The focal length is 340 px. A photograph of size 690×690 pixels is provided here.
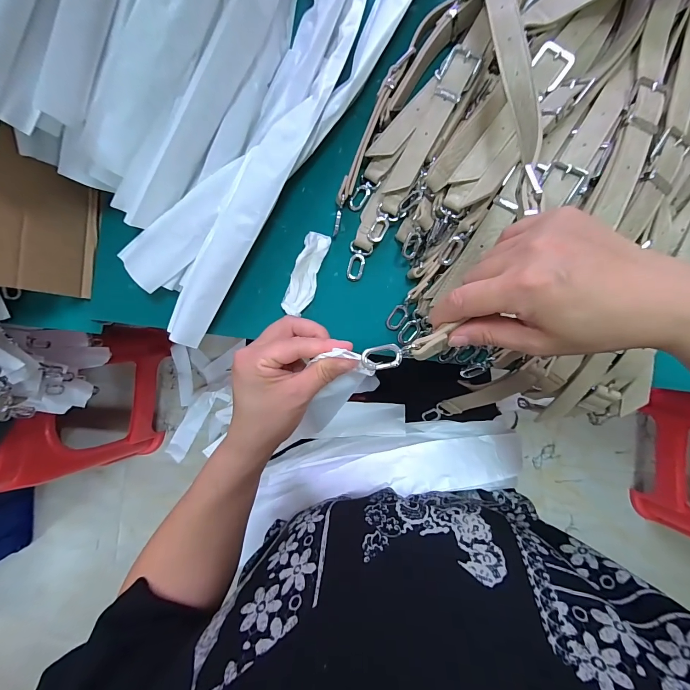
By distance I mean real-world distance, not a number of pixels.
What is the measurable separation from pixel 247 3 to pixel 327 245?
0.231m

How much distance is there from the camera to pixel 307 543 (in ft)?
0.818

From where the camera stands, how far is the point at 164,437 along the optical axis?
1140 millimetres

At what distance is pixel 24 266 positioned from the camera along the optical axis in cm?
32.1

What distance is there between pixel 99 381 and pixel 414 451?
1125 mm

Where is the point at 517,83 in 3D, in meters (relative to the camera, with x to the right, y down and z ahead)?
(0.146, -0.222, 0.284)

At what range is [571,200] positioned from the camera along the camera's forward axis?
307mm

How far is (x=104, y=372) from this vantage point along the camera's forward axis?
111.4cm

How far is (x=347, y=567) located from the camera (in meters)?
0.229

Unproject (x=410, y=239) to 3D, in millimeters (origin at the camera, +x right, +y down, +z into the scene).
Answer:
(68, -113, 360)

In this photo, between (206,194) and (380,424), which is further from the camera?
(380,424)

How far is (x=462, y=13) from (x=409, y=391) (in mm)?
451

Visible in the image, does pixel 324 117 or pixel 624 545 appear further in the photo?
pixel 624 545

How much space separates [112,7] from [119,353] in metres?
0.825

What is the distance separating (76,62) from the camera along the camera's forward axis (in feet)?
0.837

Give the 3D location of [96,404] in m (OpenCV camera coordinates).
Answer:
(-0.847, 0.199, 1.159)

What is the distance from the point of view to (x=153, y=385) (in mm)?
1035

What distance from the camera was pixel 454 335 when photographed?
0.228 metres

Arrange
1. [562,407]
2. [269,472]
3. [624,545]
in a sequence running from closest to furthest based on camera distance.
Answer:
[562,407], [269,472], [624,545]

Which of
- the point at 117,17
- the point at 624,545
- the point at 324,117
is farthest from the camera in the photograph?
the point at 624,545

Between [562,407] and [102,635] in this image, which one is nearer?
[102,635]

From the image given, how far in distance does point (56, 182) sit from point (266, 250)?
22.1 centimetres

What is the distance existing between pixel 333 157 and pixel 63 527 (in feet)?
5.194
